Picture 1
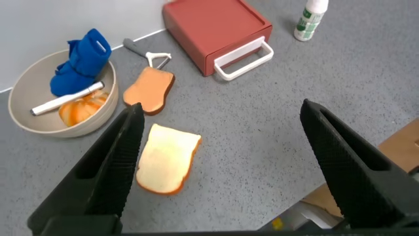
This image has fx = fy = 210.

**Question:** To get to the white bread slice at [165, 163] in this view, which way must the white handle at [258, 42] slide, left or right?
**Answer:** left

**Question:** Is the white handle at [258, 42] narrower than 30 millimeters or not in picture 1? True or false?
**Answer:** false

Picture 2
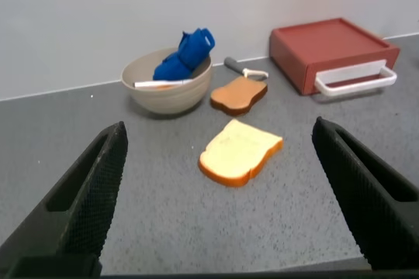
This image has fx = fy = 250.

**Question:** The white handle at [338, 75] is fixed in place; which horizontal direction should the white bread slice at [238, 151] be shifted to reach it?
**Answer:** right

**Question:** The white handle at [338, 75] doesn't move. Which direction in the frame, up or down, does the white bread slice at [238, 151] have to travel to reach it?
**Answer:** up

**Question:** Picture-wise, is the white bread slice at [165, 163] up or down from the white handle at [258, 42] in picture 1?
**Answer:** down

